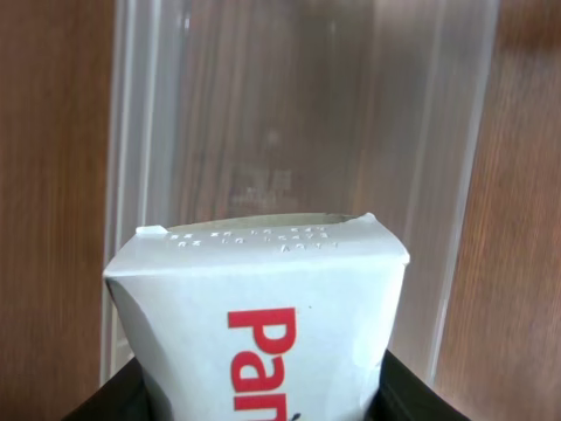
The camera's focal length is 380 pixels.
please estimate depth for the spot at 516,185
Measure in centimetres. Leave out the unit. 26.3
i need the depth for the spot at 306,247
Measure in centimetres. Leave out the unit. 7.0
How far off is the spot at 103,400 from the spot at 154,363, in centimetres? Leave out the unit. 1.0
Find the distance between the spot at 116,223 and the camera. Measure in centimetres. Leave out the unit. 22.6
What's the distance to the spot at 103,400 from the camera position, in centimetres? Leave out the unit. 5.9
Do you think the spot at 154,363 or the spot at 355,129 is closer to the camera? spot at 154,363
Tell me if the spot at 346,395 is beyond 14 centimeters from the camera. no
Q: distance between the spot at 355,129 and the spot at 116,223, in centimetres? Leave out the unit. 15.9
